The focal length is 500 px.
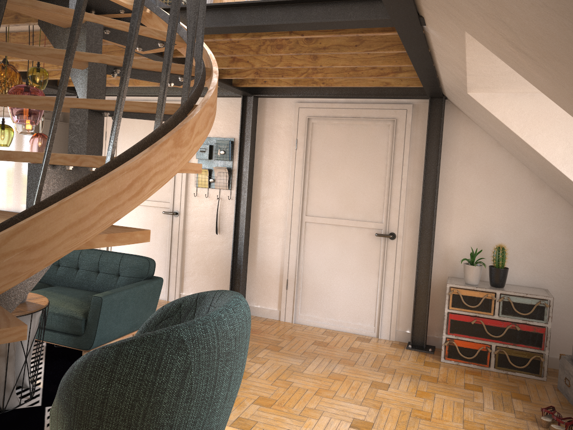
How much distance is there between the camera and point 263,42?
137 inches

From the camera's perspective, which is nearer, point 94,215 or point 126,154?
point 94,215

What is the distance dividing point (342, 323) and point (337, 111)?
215 cm

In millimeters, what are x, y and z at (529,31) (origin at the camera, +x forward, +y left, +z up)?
(1495, -733, 489)

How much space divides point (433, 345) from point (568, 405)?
1.28m

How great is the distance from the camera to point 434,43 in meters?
2.81

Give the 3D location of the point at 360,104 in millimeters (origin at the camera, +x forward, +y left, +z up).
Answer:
(4922, -731, 888)

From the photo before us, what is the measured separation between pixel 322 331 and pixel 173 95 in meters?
3.03

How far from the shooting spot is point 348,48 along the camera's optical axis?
3267mm

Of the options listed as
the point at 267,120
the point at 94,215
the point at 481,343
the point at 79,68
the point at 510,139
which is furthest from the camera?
the point at 267,120

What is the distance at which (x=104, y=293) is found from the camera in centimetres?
365

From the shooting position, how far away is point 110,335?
3751mm

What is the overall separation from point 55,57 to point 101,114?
1.05ft

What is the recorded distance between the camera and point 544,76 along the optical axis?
176 cm

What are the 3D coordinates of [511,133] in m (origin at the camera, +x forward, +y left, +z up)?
(3.44, -1.56, 0.42)

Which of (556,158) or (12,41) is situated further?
(12,41)

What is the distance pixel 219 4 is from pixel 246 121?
2.48 m

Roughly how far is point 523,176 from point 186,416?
369 centimetres

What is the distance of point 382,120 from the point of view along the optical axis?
4858 millimetres

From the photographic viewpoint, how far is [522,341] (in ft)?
13.5

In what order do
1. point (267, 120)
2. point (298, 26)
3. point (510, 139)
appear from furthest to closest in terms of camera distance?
point (267, 120) > point (510, 139) > point (298, 26)

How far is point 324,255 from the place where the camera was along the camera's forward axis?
5.09 metres

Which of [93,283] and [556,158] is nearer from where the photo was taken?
[556,158]
